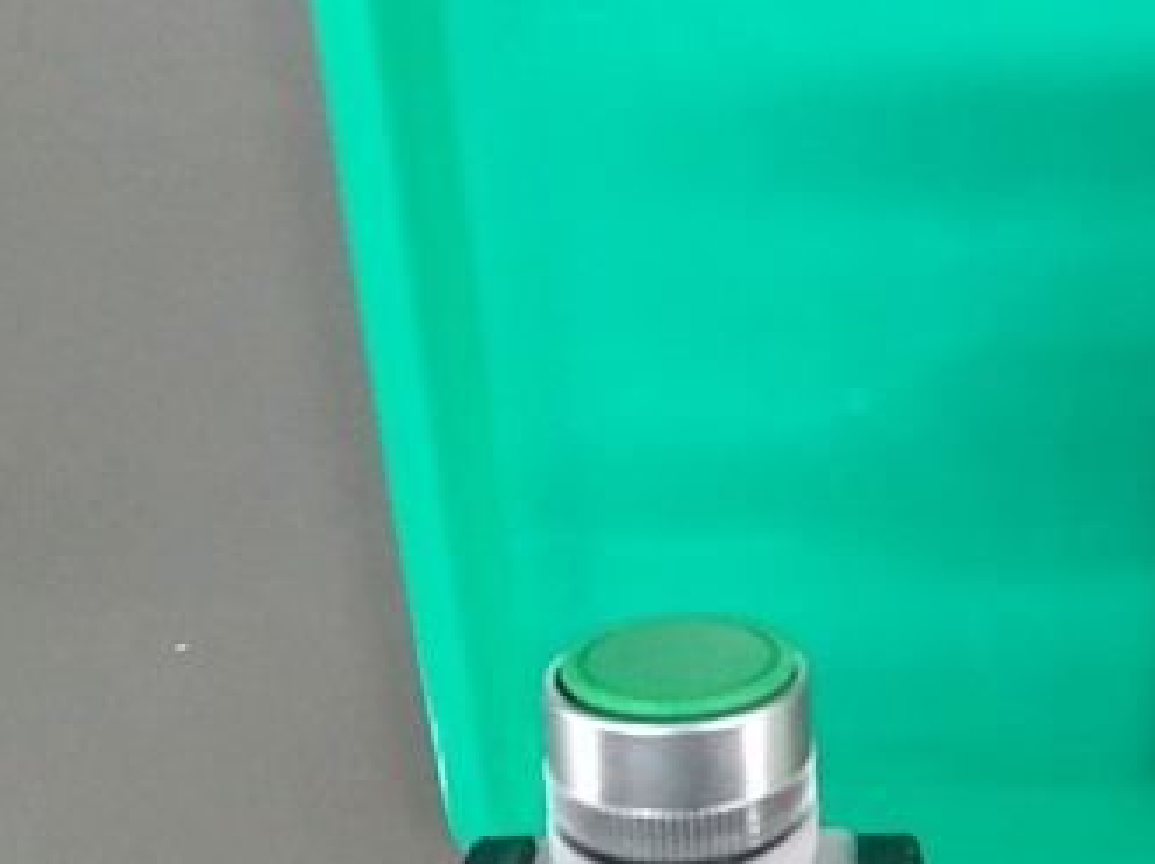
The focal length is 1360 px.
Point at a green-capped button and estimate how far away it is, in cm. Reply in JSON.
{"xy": [659, 669], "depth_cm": 14.2}
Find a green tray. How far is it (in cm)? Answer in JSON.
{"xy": [862, 162], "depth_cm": 36.6}
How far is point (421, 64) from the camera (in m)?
0.347
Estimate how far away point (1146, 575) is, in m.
0.416
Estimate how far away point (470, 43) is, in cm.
35.5
